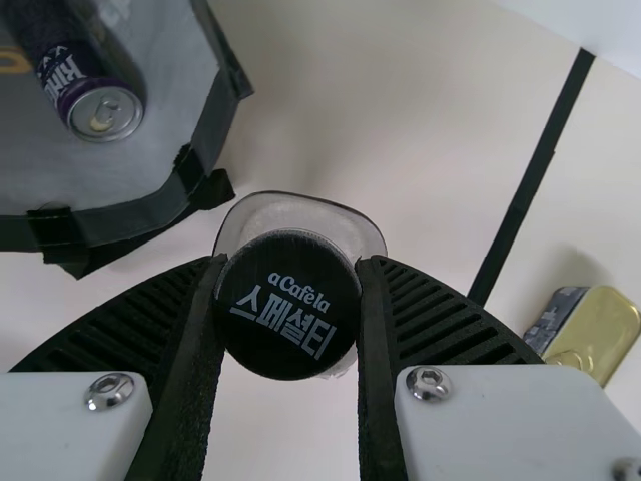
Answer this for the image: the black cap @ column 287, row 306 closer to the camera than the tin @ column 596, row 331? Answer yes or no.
yes
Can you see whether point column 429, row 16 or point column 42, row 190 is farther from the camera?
point column 429, row 16
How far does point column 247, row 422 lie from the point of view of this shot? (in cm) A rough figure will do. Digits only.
34
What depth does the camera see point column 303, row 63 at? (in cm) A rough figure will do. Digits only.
38
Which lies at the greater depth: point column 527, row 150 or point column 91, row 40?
point column 527, row 150
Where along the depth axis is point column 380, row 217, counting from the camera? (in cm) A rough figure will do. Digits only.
37
